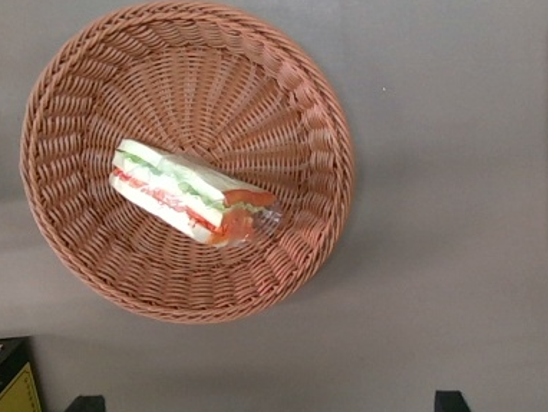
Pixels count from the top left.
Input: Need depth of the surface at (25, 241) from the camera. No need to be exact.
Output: 0.59 m
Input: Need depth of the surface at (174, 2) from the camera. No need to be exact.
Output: 0.46 m
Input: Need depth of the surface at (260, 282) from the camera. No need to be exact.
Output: 0.54 m
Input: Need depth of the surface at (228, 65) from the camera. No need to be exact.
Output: 0.51 m
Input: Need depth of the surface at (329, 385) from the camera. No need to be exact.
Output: 0.61 m
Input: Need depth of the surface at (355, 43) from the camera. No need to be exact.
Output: 0.52 m
